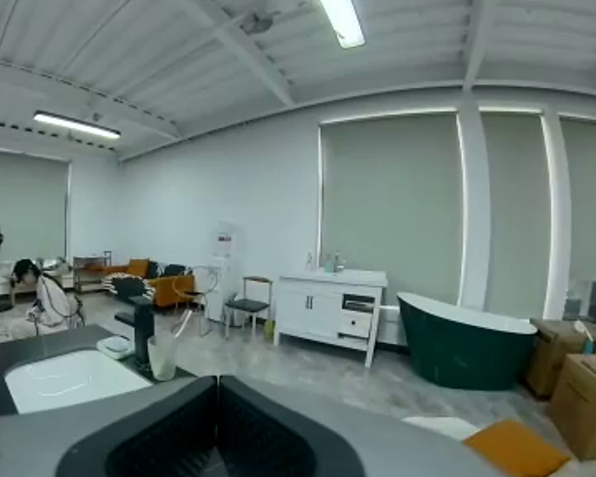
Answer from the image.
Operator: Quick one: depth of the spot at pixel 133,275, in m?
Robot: 3.460 metres.
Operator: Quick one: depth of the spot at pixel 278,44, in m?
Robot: 1.983 metres.
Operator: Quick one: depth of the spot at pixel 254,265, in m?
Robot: 3.082 metres.
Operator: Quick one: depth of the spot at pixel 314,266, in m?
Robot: 2.893 metres.
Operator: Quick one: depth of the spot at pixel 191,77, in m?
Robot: 2.247 metres.
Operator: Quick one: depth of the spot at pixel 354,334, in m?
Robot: 2.201 metres.
